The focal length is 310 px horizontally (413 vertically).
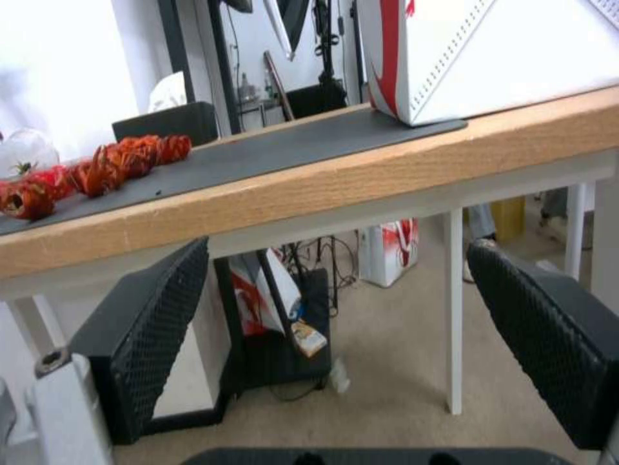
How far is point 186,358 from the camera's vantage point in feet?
3.615

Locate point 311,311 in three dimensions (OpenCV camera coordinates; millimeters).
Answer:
(4, 271, 1437)

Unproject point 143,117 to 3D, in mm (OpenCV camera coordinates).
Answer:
(-405, -210, 756)

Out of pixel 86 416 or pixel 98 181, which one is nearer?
pixel 86 416

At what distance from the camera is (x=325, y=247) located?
204.5 centimetres

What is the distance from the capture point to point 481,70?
0.249 meters

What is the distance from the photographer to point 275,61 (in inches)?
106.93

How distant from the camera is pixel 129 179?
1.361ft

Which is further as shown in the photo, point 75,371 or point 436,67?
point 436,67

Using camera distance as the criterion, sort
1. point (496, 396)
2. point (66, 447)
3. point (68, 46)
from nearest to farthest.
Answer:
point (66, 447), point (68, 46), point (496, 396)

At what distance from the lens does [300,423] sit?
107.1 cm

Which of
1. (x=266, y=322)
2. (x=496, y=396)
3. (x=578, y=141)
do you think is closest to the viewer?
(x=578, y=141)

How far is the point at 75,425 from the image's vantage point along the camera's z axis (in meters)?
0.062

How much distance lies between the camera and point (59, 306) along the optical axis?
99.2cm

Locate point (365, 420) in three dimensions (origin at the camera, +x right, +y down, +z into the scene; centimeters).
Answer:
(18.3, 46.5, 102.9)

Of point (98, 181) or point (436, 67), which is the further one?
point (98, 181)

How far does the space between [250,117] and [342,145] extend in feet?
5.601

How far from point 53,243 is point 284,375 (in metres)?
1.018

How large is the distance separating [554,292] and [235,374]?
4.119 ft

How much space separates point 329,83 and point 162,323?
2.067m

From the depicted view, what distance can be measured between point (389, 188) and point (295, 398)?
1.061 m

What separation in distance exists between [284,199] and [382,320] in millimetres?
1272

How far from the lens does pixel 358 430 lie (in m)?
1.008
